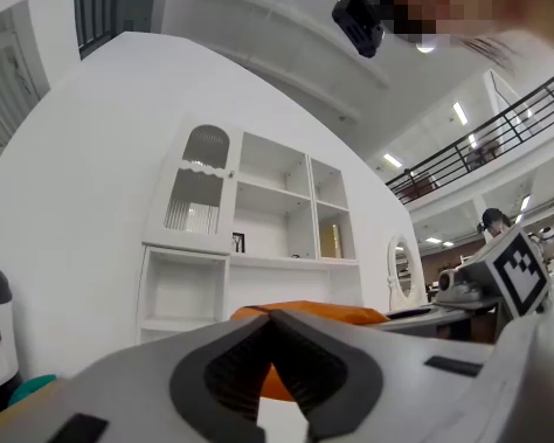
measured depth of the spot at (317, 75) (meters) = 3.62
shallower of the spot at (336, 97) and the spot at (366, 212) = spot at (366, 212)
camera distance difference the spot at (372, 90) vs the spot at (380, 292) (meters) = 2.52
